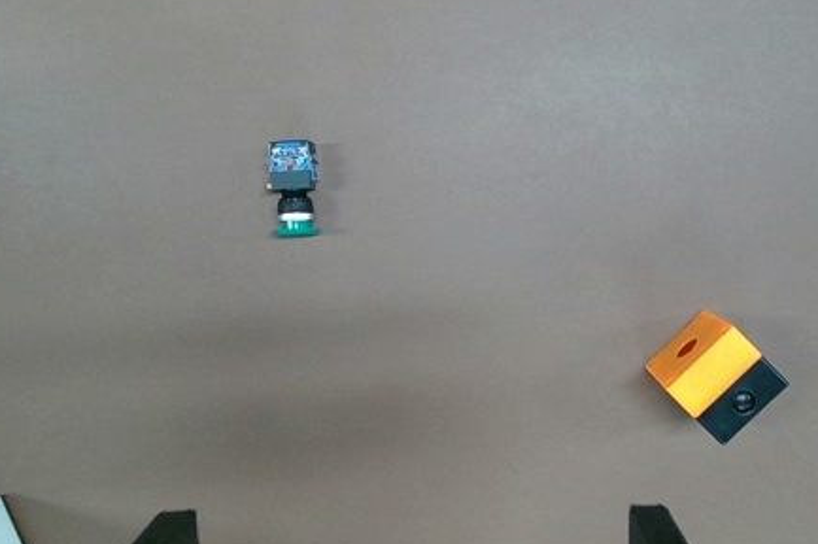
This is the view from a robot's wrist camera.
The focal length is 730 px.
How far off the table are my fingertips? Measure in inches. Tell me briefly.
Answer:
To bring its tips level with the table, the hand must descend 18.6 inches.
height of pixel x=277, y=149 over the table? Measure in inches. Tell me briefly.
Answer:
Relative to the table, the height of pixel x=277, y=149 is 1.0 inches.
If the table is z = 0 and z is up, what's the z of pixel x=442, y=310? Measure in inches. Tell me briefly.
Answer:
Measured up from the table, pixel x=442, y=310 is at 0.0 inches.
